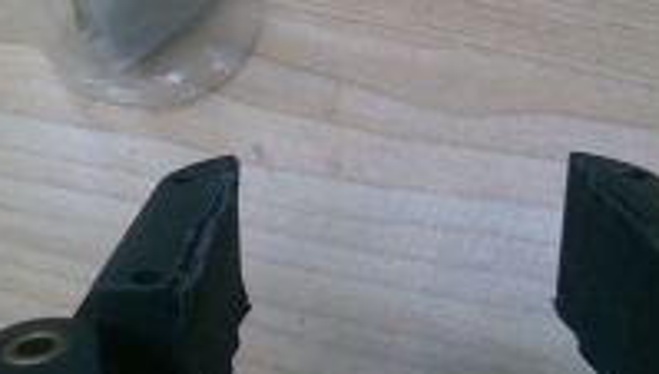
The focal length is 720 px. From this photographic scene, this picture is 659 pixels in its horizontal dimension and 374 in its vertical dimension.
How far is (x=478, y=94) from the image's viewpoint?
15.2 cm

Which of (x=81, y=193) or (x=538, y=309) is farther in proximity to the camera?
(x=81, y=193)

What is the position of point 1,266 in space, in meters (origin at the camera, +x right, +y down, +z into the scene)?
(-0.064, 0.015, 0.142)

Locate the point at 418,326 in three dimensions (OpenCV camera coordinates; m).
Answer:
(0.016, 0.025, 0.129)

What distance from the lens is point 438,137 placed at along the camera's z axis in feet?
0.485

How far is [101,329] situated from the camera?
0.069 meters

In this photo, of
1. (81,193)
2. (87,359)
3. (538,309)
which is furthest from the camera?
(81,193)

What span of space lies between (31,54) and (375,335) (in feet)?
0.345

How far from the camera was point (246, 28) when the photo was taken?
0.163 m

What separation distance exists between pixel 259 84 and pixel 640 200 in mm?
95

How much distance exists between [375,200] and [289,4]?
0.185 ft

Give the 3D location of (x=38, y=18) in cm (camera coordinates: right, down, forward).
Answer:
(-5.9, -3.4, 14.6)

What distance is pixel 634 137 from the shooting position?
144 millimetres

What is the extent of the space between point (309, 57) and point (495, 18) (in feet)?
0.142

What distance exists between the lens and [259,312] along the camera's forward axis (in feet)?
0.435

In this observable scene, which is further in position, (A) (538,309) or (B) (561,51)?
(B) (561,51)

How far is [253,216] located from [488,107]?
5.4cm

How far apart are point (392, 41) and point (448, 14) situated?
0.015 meters

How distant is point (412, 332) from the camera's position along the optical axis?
0.420 feet

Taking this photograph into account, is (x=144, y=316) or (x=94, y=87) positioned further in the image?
(x=94, y=87)

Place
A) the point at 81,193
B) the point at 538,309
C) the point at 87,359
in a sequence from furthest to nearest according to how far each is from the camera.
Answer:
the point at 81,193 > the point at 538,309 > the point at 87,359

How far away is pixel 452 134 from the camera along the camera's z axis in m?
0.148

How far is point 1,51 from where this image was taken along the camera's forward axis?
17.0cm
